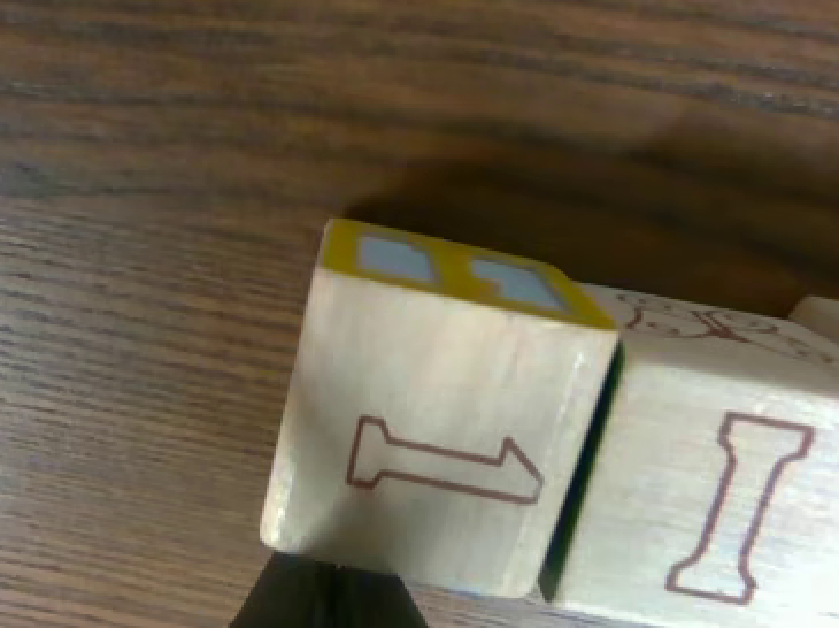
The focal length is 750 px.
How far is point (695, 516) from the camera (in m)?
0.075
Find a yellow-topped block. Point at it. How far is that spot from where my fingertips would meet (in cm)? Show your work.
Where the fingertips would meet: at (325, 559), depth ≈ 9.5 cm
Yellow-topped block: at (435, 415), depth ≈ 7.3 cm
Ahead = object depth - fingertip depth = 7.3 - 9.5 = -2.2 cm
Right of the fingertips ≈ 1.1 cm
Down from the fingertips ≈ -2.2 cm
Total distance = √(ahead² + right² + down²) = √((-2.2)² + 1.1² + (-2.2)²) = 3.3 cm
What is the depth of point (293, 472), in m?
0.075
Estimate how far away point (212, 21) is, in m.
0.095
